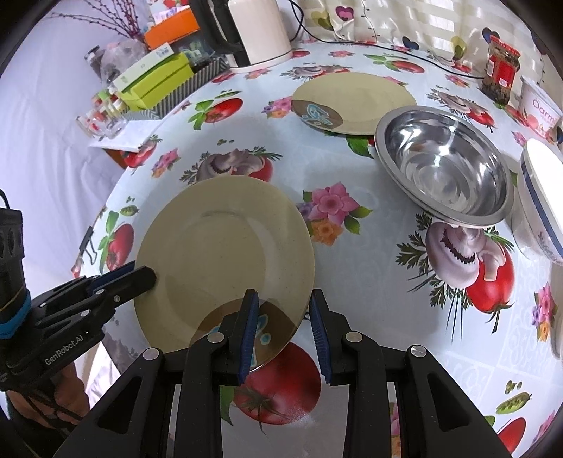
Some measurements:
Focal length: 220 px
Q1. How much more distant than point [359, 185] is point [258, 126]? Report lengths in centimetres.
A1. 7.0cm

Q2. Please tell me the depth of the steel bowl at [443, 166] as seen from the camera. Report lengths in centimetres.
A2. 15.5cm

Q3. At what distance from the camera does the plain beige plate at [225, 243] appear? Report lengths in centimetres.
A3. 15.5cm

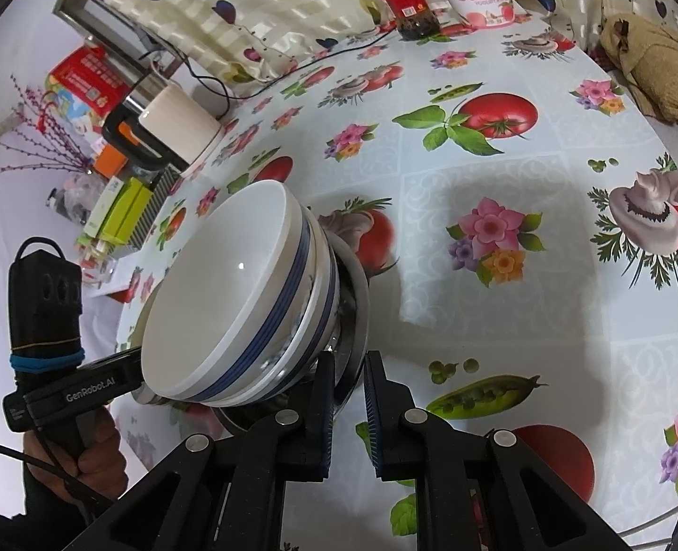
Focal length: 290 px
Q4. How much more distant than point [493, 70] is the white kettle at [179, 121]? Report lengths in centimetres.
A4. 24.9cm

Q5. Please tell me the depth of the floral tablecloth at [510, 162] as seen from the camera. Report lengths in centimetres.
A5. 15.9cm

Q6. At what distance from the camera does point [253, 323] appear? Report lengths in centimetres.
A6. 8.9cm

